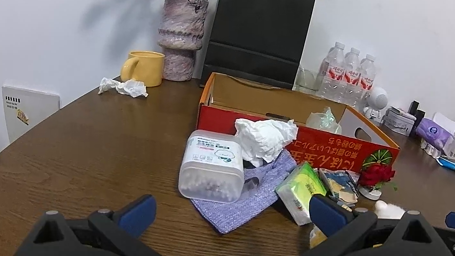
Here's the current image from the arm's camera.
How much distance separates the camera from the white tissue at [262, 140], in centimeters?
The depth is 27.6 centimeters.
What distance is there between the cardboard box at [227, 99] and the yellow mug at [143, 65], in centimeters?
They're about 22.0 centimeters apart.
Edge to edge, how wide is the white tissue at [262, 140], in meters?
Best guess: 0.061 meters.
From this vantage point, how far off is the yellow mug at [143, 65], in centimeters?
I'd say 53.2 centimeters.
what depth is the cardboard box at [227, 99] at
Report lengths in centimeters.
Close to 52.8 centimeters.
